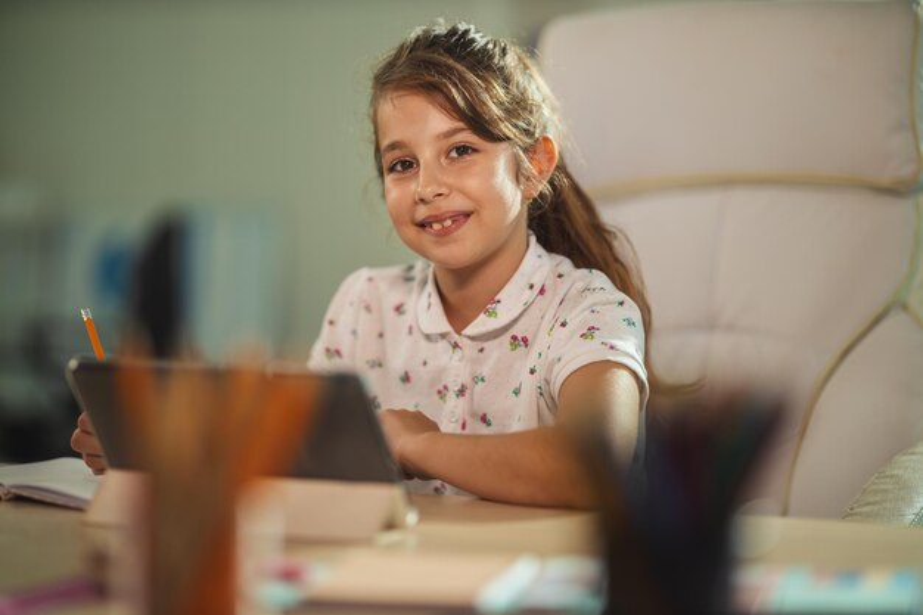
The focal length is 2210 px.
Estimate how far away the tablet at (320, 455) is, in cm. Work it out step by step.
Edge pixels: (85, 412), (380, 430)
True span ≈ 18.7 cm
Span in the image = √((380 − 85)² + (430 − 412)²) = 296 px
Distance = focal length × true span ÷ span in the image = 2210 × 18.7 ÷ 296 = 139.6 cm
